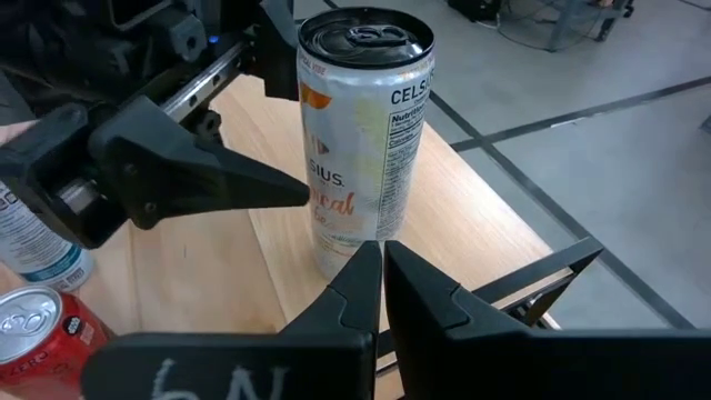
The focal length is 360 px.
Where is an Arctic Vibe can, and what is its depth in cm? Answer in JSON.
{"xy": [367, 56], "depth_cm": 13.2}
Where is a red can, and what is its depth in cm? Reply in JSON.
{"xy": [52, 332], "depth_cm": 23.3}
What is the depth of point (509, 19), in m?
3.107
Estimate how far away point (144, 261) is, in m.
0.410
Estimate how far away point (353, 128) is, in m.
0.145
